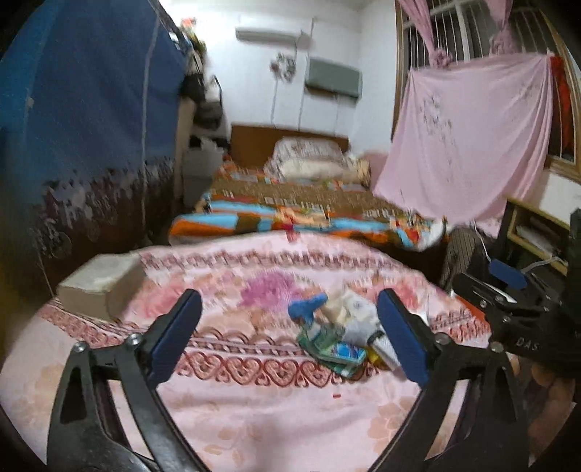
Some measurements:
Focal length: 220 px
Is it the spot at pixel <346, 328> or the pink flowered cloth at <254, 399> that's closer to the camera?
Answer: The pink flowered cloth at <254, 399>.
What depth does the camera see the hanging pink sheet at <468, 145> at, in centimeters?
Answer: 95.9 centimeters.
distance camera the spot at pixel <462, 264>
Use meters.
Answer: 0.742 meters.
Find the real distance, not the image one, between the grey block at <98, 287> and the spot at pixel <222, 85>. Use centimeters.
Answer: 268.7 centimeters.
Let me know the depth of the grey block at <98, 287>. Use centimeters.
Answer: 17.5 centimeters.
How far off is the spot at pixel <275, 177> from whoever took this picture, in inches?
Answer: 80.3 inches.
